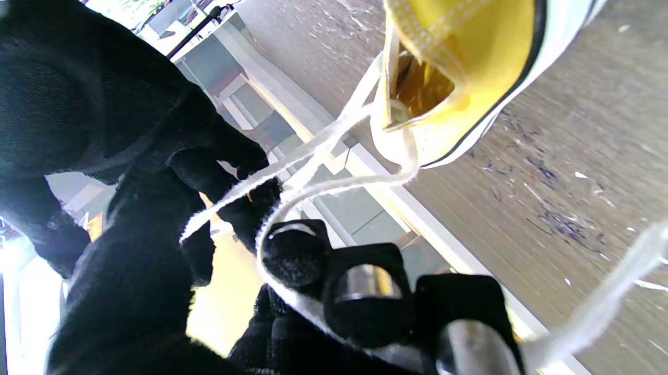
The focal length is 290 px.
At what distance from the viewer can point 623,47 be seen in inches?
4.03

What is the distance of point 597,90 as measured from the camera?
0.398ft

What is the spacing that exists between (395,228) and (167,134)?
1.482ft

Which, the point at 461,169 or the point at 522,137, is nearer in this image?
the point at 522,137

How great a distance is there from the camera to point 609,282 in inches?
8.01

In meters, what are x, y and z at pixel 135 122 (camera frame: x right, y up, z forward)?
(-0.086, 0.037, 0.130)

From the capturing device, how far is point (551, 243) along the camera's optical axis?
235 millimetres

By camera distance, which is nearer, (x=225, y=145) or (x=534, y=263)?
(x=225, y=145)

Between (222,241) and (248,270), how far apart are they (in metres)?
0.10

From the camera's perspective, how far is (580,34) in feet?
0.37

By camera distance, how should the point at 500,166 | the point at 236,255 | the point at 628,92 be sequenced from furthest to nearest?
the point at 236,255 → the point at 500,166 → the point at 628,92

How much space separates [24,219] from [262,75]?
771 millimetres

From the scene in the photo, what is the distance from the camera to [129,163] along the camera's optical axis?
140 mm

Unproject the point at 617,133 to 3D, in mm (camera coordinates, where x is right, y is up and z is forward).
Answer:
(132, 31, 126)

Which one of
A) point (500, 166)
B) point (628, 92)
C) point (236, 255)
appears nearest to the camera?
point (628, 92)

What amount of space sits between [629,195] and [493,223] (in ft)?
0.55

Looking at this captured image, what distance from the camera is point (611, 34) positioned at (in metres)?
0.10

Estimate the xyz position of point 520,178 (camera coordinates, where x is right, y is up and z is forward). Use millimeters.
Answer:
(147, 17, 213)

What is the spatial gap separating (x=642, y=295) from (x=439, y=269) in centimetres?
30.0

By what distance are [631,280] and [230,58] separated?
1013 millimetres

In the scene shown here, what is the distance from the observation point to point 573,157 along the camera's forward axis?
0.514 feet

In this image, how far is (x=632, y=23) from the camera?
0.10 metres

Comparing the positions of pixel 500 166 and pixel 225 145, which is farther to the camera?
pixel 500 166
